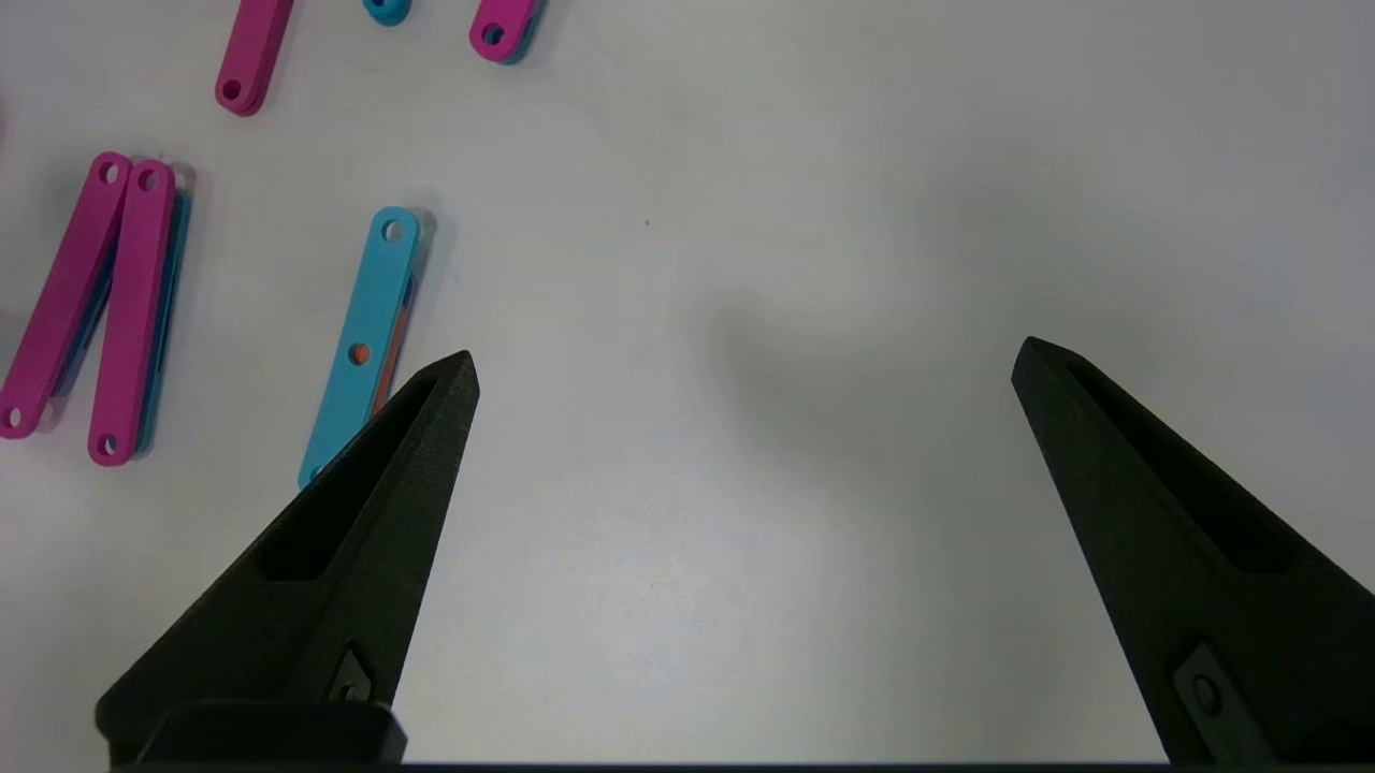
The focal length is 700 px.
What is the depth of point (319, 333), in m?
0.29
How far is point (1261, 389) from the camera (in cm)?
23.3
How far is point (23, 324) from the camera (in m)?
0.31
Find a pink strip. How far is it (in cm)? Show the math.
Pixel: (83, 250)
Edge pixels: (8, 437), (123, 157)
Span in pixels = √((123 − 8)² + (437 − 157)²) = 303 px
Real span ≈ 12.8 cm
Depth = focal length × real span / span in pixels = 700 × 12.8 / 303 = 29.6 cm
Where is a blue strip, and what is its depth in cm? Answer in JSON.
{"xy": [389, 264], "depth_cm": 27.1}
